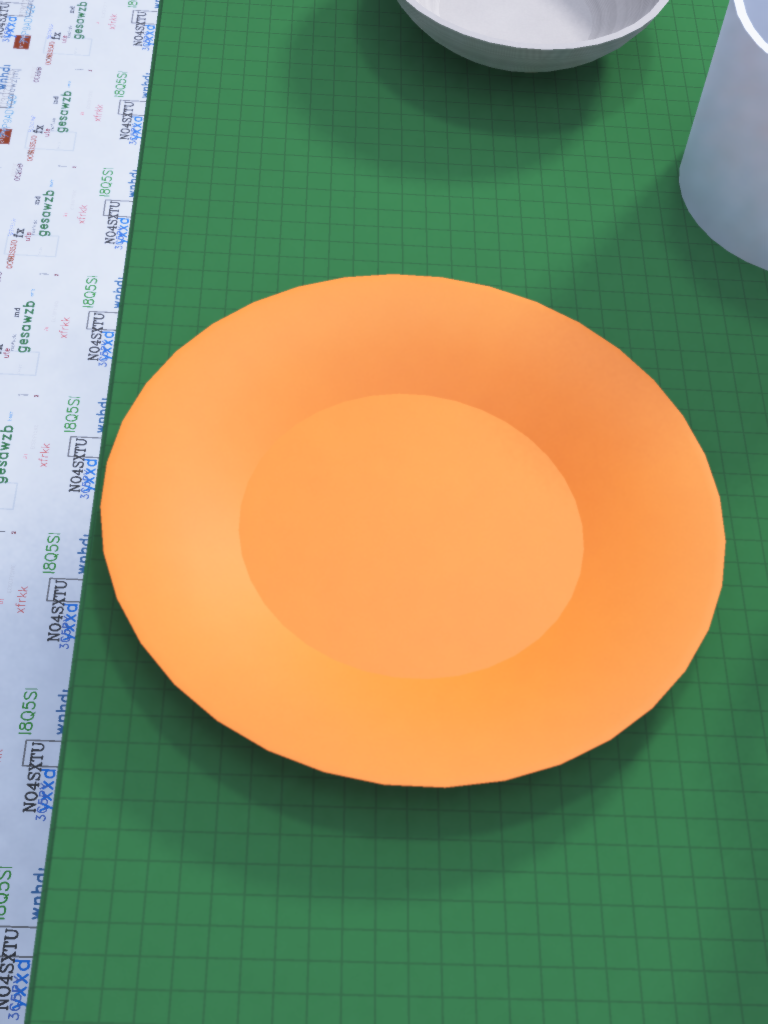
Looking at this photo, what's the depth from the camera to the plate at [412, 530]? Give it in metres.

around 0.484 m

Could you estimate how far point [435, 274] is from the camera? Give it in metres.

around 0.552 m

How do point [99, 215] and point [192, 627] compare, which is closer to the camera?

point [192, 627]

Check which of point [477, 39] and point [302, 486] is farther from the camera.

point [477, 39]

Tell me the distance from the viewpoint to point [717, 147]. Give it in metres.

around 0.550 m

